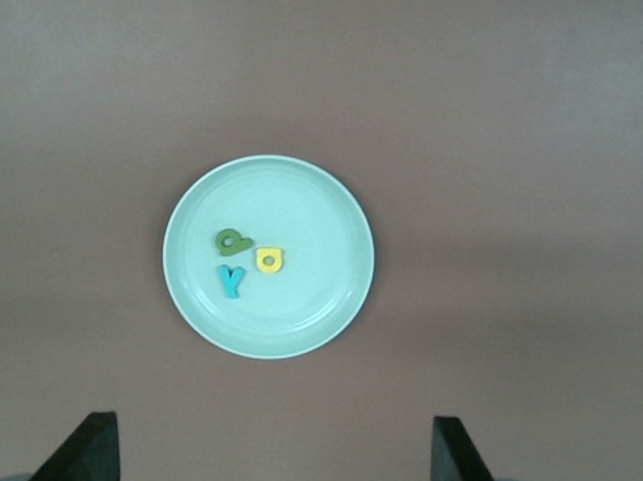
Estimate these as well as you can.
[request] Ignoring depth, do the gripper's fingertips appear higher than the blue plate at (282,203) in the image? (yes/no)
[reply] no
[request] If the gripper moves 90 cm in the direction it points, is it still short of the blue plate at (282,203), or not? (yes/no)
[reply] no
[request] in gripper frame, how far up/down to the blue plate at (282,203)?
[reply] up: 4.8 cm
